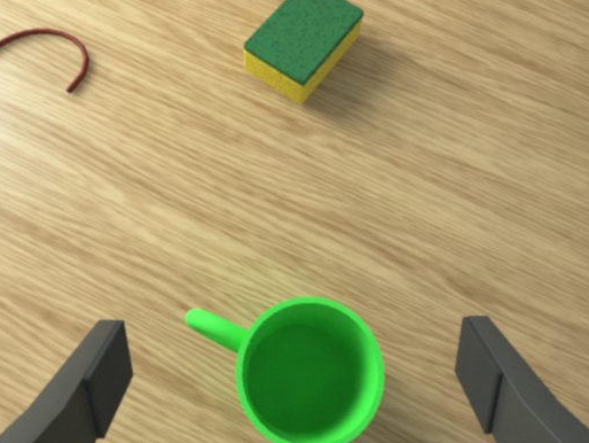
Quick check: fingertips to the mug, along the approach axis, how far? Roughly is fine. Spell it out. Fifteen centimetres.
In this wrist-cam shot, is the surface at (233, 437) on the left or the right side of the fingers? Left.
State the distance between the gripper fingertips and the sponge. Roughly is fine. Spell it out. Twenty-nine centimetres.
